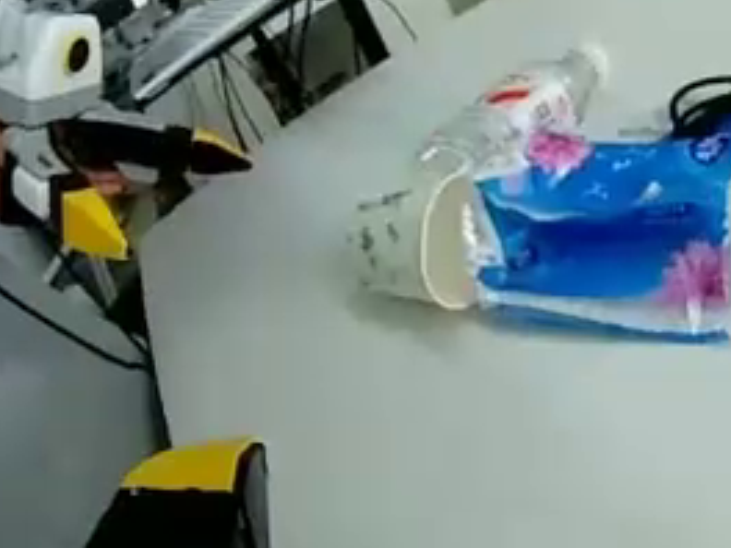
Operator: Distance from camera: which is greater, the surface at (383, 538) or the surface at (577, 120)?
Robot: The surface at (577, 120)
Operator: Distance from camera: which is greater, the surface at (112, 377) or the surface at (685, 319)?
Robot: The surface at (112, 377)
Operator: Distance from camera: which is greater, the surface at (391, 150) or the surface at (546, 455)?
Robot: The surface at (391, 150)
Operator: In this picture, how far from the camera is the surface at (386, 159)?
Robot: 48.8 cm
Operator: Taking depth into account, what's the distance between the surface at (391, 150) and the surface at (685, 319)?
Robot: 32.1 cm
